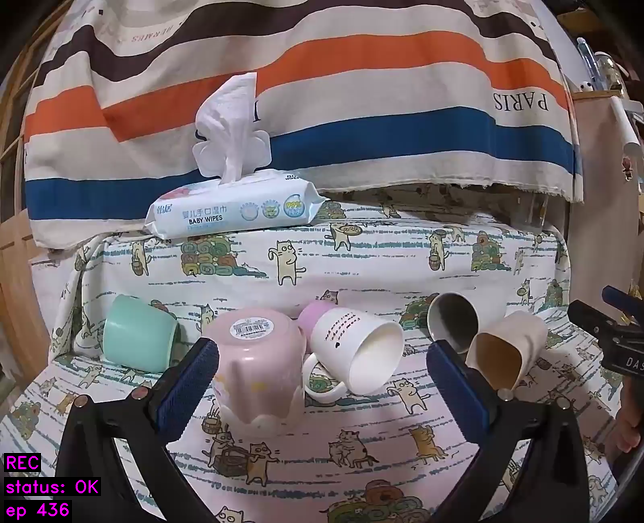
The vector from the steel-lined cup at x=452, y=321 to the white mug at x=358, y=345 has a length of 7.8 inches.
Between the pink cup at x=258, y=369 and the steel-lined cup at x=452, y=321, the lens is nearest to the pink cup.
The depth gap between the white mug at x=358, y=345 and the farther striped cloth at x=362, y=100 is 3.3 inches.
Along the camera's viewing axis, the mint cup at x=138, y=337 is 8.8 inches out.
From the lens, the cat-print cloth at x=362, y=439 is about 6.7 inches away.
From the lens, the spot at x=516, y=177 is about 12.4 inches away.
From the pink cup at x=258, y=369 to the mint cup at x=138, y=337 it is 7.2 inches.
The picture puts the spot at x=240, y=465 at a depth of 5.5 inches.
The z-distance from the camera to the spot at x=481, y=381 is 2.6 inches.
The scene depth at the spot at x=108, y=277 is 10.1 inches.
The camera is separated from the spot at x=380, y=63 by 10.1 inches.
